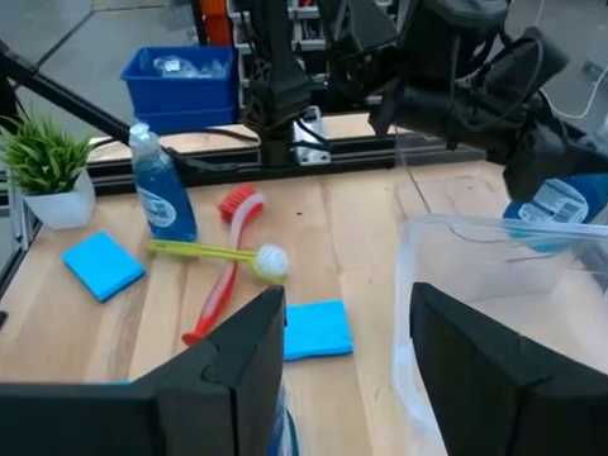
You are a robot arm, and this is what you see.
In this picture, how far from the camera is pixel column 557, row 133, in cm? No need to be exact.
34
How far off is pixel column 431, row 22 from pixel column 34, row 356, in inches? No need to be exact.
20
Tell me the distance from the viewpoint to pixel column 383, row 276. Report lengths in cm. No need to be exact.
50
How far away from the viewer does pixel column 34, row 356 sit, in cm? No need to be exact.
44
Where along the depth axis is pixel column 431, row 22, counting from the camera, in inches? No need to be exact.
13
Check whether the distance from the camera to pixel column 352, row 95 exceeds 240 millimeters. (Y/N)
Y.
